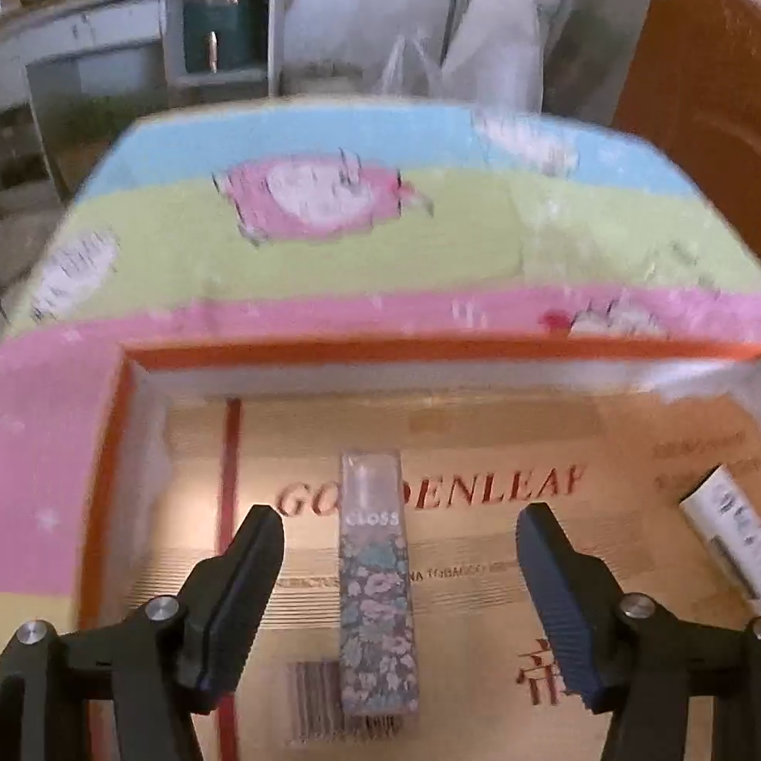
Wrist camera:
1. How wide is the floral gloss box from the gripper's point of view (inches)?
0.7 inches
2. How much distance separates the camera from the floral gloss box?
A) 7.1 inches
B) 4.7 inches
B
